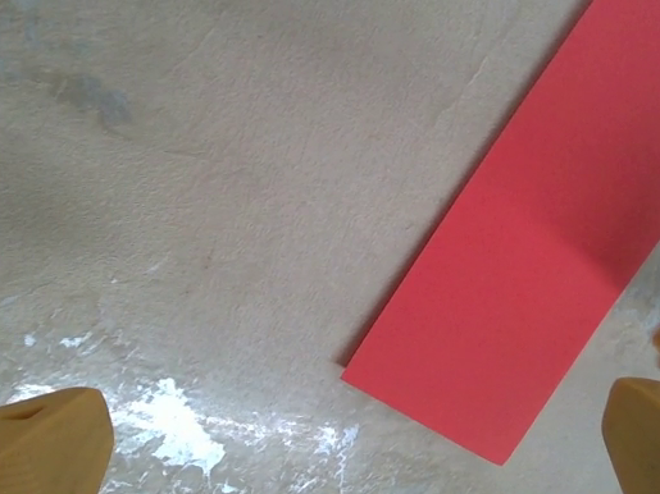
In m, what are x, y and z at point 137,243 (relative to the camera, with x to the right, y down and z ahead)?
(-0.051, -0.001, 0.134)

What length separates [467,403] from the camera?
0.199 meters

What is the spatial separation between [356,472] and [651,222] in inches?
6.81

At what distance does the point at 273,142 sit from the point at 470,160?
0.072m

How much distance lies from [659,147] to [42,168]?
0.237 meters

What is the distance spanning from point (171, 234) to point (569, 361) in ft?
0.577

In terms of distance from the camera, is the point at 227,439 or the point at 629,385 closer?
the point at 629,385

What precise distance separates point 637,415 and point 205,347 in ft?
0.363

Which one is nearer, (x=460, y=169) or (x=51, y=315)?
(x=51, y=315)

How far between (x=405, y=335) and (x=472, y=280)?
0.033 m

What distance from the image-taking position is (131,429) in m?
0.147

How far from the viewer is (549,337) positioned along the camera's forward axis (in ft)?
0.678

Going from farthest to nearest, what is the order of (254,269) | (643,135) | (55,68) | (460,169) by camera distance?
1. (643,135)
2. (460,169)
3. (254,269)
4. (55,68)

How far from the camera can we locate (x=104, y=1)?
0.381 ft

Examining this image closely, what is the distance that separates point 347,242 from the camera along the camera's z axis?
16.1cm

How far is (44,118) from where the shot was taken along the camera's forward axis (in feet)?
0.386

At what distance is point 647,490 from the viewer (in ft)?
0.270

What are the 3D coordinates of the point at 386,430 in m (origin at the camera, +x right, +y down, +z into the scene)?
(0.021, 0.068, 0.188)

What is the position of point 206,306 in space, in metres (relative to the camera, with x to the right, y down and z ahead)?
(-0.035, 0.017, 0.147)

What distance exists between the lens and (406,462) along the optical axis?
0.197 metres

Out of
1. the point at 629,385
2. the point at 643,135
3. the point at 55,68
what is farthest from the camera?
the point at 643,135

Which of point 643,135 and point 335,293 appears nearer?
point 335,293

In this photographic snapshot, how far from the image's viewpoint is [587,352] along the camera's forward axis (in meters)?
0.229
